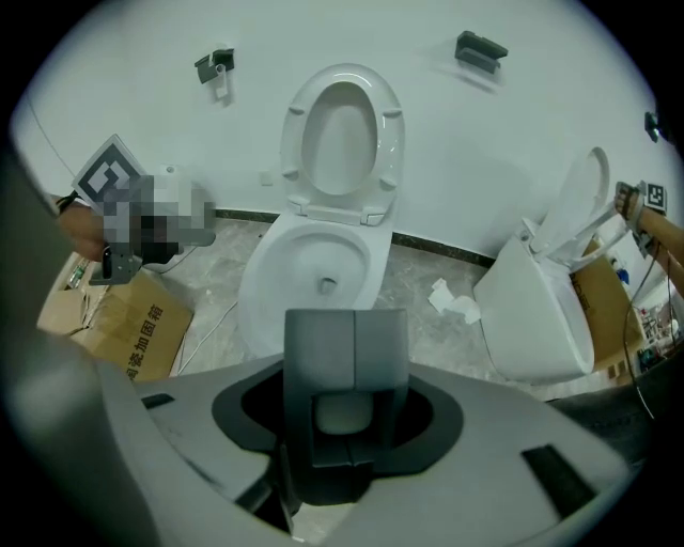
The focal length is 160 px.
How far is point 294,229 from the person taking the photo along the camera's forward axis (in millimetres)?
488

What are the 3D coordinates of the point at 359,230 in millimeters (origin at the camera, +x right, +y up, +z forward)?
(60, 132, 484)

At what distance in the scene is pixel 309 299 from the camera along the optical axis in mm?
581

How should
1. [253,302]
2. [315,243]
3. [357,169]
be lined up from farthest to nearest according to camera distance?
[315,243]
[357,169]
[253,302]

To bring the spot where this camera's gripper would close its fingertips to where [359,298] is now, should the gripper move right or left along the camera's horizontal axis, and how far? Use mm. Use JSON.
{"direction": "right", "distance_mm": 49}

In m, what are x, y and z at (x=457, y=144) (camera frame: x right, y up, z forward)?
(0.510, 0.557, 0.493)

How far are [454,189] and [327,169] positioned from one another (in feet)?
2.131

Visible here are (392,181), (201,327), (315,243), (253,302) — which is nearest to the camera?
(253,302)

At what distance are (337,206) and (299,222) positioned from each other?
131 millimetres

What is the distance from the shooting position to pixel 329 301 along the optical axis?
596 mm

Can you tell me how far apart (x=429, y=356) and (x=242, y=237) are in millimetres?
1324

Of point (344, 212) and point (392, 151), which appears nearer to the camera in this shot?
point (392, 151)

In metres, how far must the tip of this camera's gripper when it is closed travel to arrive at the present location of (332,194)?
0.436

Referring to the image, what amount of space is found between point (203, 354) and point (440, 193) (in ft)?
4.554

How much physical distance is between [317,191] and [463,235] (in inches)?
35.30

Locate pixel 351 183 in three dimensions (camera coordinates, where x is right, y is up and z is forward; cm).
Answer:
(3.3, 27.6, 45.6)

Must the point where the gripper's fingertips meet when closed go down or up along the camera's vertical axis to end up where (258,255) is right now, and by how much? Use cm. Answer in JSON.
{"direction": "up", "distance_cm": 9.9}

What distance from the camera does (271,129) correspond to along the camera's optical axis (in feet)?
2.021

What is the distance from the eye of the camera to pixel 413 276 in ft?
2.824

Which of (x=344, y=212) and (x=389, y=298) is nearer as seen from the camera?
(x=344, y=212)

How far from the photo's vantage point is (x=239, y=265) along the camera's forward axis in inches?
34.80

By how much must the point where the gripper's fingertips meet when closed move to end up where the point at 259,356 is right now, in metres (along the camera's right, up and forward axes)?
(-0.138, -0.097, 0.147)

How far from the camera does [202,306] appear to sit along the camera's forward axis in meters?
0.704

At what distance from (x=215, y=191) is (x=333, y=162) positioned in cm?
113.0

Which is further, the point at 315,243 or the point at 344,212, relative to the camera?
the point at 315,243

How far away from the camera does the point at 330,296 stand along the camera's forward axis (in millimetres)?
616

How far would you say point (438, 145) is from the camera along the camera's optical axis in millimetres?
528
